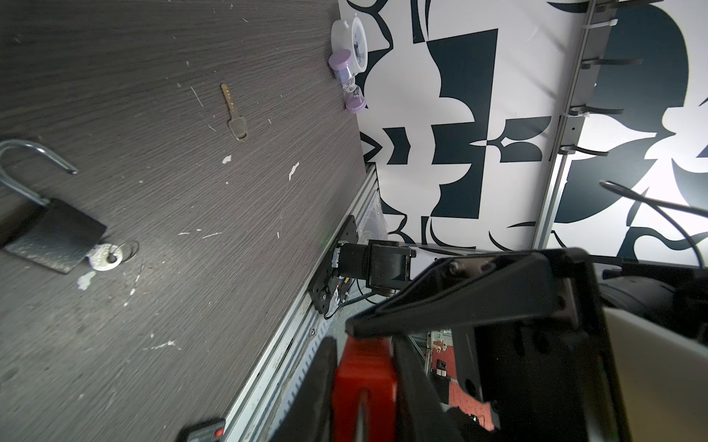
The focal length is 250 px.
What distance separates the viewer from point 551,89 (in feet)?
1.629

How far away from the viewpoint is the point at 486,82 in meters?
0.524

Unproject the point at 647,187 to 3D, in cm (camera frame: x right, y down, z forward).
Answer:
(61.8, -4.8, 53.6)

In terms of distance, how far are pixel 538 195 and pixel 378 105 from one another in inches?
17.72

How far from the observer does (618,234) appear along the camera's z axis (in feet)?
1.987

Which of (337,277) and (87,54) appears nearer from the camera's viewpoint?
(87,54)

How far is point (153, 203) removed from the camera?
19.2 cm

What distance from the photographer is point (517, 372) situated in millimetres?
116

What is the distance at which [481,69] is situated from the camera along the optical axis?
0.514 m

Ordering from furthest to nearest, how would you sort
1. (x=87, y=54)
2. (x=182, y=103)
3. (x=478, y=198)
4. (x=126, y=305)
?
(x=478, y=198) → (x=182, y=103) → (x=126, y=305) → (x=87, y=54)

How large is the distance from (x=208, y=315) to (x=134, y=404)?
0.072m

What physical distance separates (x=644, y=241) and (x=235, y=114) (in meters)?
0.897

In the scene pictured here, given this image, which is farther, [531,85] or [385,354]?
[531,85]

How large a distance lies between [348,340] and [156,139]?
209 millimetres

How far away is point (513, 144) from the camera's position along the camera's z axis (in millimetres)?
572

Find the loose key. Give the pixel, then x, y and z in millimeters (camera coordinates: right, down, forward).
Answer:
(234,115), at (-134, -93, 257)

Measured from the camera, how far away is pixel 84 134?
6.08 inches

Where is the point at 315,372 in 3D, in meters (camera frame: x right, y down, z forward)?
(-0.013, 0.043, 0.070)
